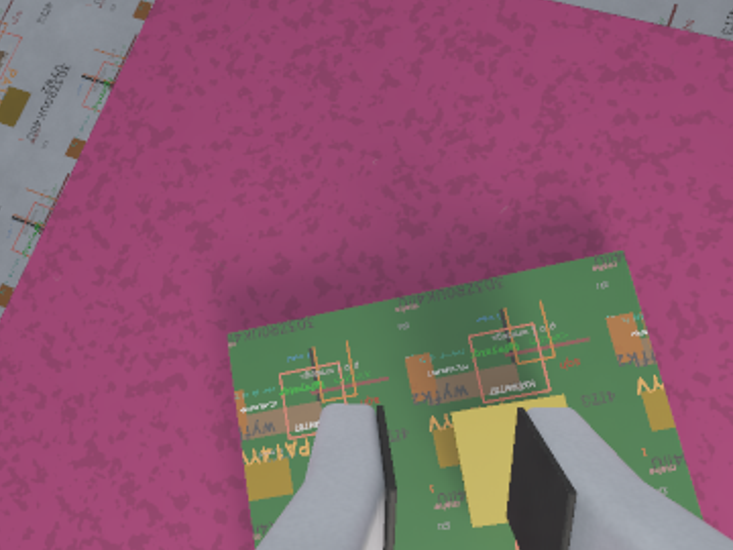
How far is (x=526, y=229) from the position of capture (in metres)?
0.267

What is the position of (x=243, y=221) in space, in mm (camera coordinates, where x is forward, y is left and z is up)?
(284, 53, 23)

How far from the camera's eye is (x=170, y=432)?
0.862 ft

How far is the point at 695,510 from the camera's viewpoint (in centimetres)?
21.9

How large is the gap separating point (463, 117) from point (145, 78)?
0.148 meters

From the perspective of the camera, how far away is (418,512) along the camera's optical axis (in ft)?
0.753

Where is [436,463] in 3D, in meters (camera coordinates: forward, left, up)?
(0.233, -0.025, -0.067)

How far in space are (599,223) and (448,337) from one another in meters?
0.075

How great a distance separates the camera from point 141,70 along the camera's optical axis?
0.312 metres

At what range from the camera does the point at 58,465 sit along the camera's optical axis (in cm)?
26.5

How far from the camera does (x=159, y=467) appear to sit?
25.9 centimetres

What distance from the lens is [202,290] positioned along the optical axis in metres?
0.278
